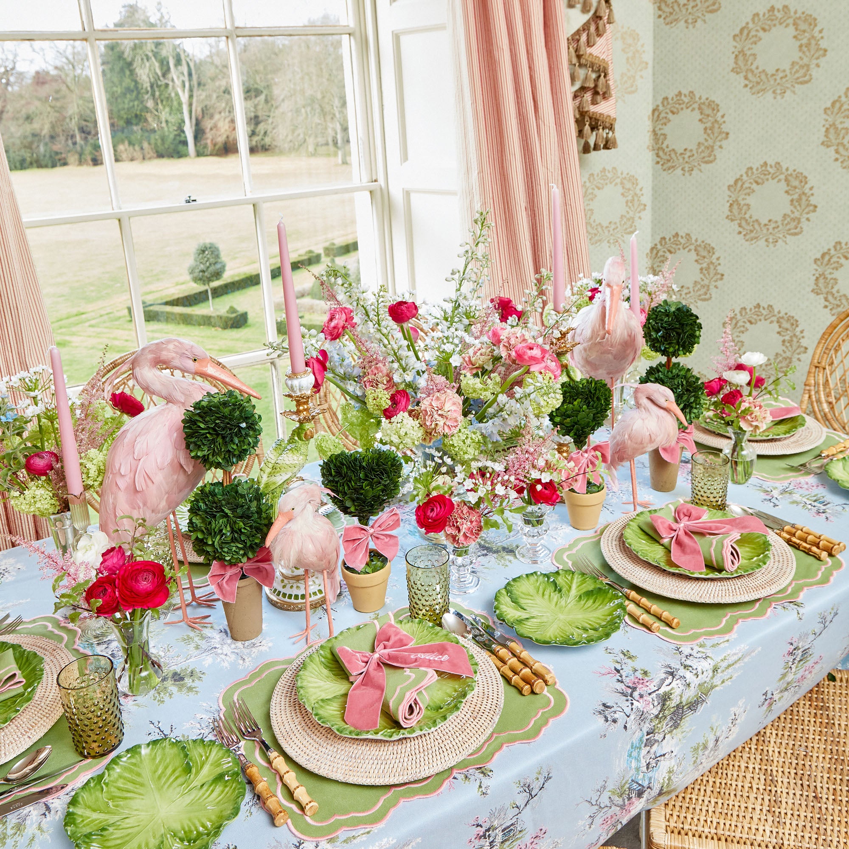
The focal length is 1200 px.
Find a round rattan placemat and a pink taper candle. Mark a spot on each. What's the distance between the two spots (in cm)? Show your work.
Round rattan placemat: pixel (379, 751), depth ≈ 172.7 cm
Pink taper candle: pixel (290, 305), depth ≈ 184.4 cm
Offset across the image ≈ 66.7 cm
Depth offset = 184.4 − 172.7 = 11.7 cm
Total distance = √(offset across the image² + depth offset²) = √(66.7² + 11.7²) = 67.7 cm
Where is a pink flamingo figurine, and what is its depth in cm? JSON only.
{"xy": [158, 443], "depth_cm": 198.3}
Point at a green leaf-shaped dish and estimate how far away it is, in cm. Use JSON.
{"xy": [337, 684], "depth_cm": 184.9}
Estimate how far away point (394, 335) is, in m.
2.142
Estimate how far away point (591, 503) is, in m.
2.302
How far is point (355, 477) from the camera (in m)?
1.969
